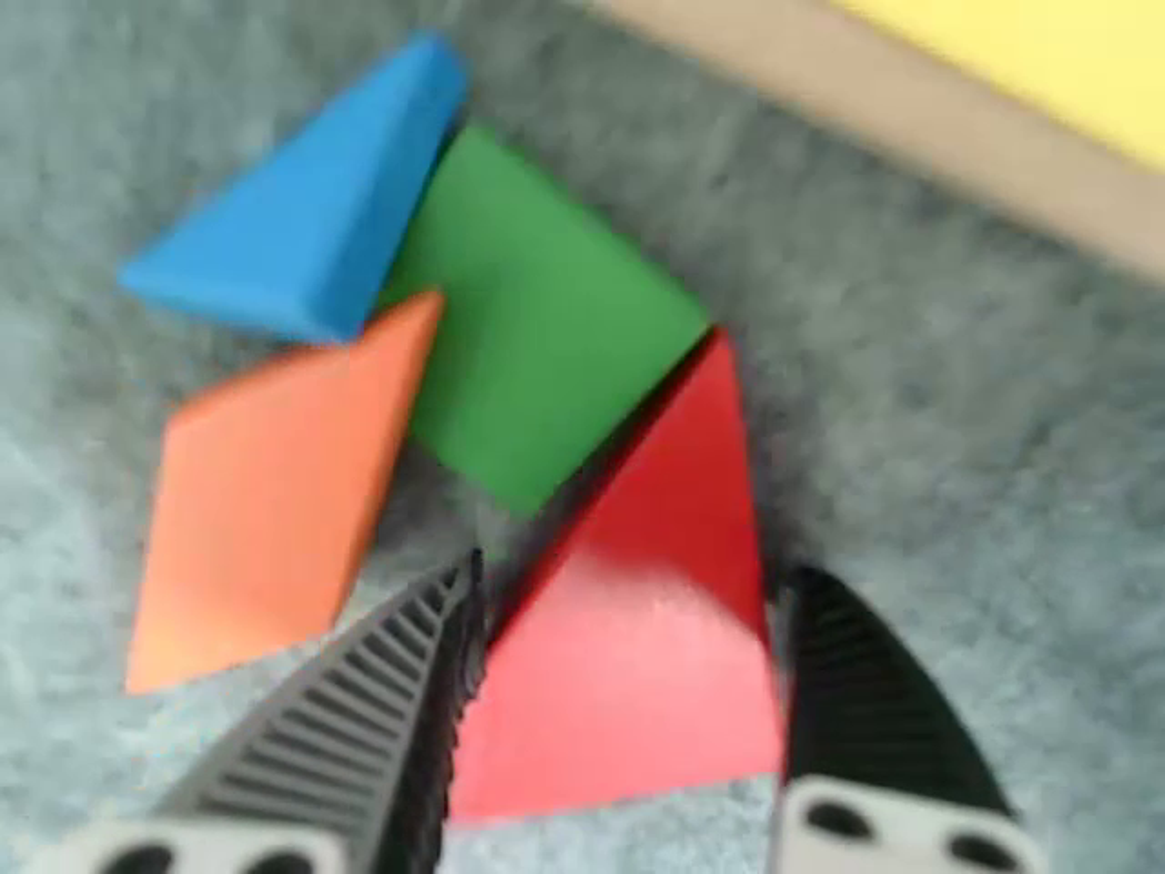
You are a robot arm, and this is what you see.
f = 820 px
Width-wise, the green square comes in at 3.3 centimetres.
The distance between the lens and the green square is 9.9 centimetres.
